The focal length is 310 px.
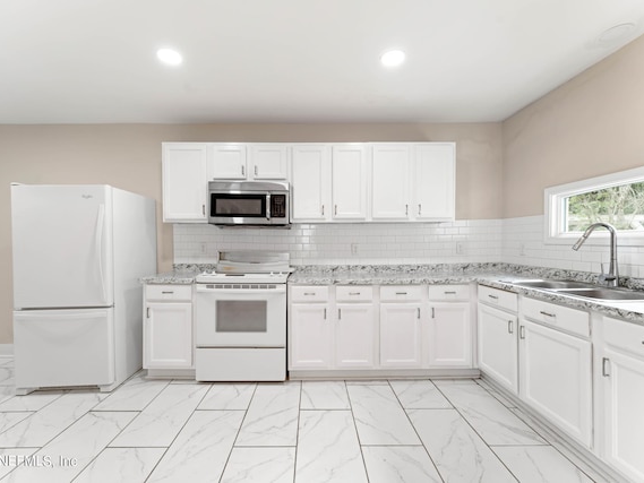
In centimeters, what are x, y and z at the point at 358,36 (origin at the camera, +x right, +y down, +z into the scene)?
(23, -131, 201)

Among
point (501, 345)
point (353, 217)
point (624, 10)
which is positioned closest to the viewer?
point (624, 10)

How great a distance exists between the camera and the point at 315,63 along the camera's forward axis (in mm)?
2298

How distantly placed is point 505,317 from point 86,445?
2998 mm

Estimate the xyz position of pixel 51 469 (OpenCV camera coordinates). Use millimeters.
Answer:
(-1517, 1279, 1715)

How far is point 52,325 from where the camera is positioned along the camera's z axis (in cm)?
253

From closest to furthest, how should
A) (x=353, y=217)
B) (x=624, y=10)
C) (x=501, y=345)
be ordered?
1. (x=624, y=10)
2. (x=501, y=345)
3. (x=353, y=217)

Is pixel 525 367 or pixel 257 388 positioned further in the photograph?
pixel 257 388

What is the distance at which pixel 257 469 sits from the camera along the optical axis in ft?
5.65

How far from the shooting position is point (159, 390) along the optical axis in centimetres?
264

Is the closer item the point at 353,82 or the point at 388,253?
the point at 353,82

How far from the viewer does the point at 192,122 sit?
11.1ft

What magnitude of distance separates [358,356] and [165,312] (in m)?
1.79

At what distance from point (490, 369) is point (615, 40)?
248 centimetres

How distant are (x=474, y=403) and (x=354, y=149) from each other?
2426mm

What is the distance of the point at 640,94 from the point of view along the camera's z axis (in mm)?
2072

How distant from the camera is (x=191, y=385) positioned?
2751mm

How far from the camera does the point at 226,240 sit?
3397 mm

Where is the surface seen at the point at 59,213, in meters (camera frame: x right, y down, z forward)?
(-2.16, -0.23, 2.51)

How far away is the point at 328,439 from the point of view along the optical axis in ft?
6.55

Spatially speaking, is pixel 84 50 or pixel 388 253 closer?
pixel 84 50

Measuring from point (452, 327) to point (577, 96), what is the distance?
2.13 m

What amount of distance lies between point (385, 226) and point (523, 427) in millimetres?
2040
